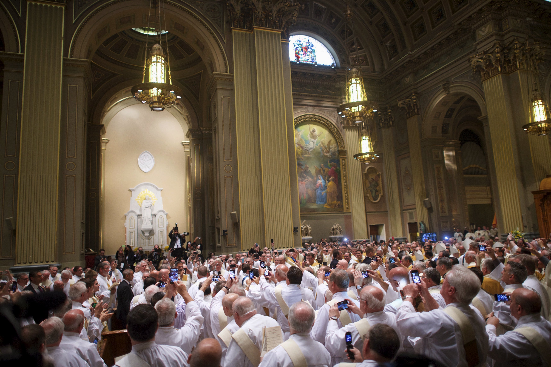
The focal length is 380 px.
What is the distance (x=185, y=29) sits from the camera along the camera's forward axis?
14.9 meters

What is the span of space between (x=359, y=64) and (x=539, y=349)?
41.0ft

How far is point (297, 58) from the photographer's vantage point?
21875mm

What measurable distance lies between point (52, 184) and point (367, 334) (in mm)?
12032

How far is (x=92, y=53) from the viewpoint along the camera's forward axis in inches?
558

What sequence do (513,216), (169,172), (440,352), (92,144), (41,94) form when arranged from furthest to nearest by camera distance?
1. (169,172)
2. (92,144)
3. (513,216)
4. (41,94)
5. (440,352)

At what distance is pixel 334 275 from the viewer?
3.92 meters

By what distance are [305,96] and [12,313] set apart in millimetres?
21371

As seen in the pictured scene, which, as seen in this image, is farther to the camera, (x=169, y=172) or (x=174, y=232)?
(x=169, y=172)

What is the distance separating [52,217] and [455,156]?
1990cm

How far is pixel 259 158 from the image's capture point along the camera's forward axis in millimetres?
13938

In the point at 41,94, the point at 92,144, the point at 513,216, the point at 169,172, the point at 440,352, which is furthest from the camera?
the point at 169,172

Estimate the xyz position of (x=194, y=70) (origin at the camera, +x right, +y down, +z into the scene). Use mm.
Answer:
(-4293, -5975, 19859)

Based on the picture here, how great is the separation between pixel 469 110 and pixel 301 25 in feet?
38.3

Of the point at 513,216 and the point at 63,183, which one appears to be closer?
the point at 63,183

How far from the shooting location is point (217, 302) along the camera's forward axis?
14.2 ft

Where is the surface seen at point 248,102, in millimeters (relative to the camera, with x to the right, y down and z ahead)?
(-1011, -3050, 14219)

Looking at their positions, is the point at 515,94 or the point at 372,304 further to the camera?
the point at 515,94

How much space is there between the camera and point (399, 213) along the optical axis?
71.7ft

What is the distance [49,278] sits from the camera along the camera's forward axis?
30.0ft

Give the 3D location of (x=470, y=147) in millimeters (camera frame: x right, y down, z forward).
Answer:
(13834, -2570, 26703)

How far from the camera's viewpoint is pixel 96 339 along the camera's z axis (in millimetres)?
4168

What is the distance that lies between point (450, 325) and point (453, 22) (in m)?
18.5
